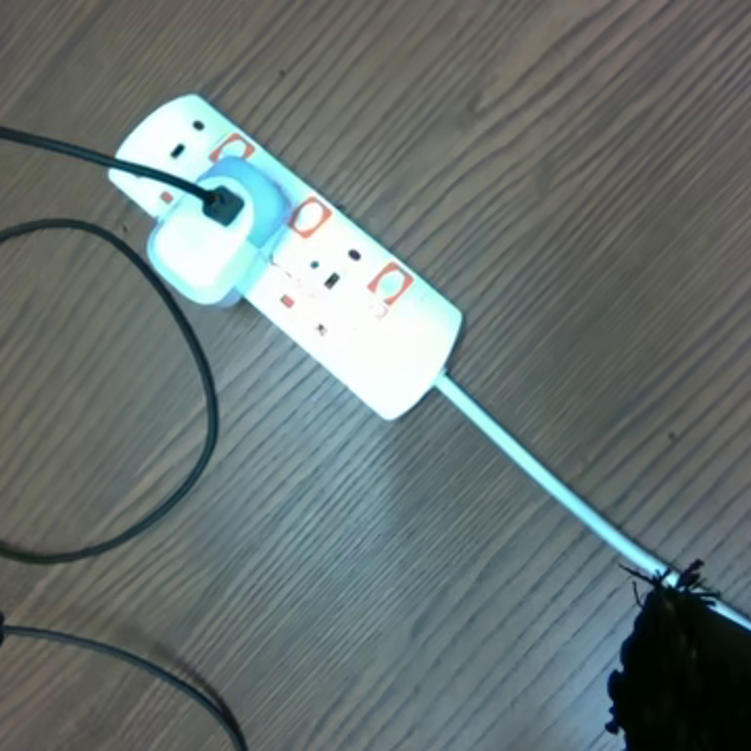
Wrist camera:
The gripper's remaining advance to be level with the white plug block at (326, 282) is 10.1 in.
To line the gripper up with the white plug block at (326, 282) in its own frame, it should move 0.3 in to the right and 1.2 in down.
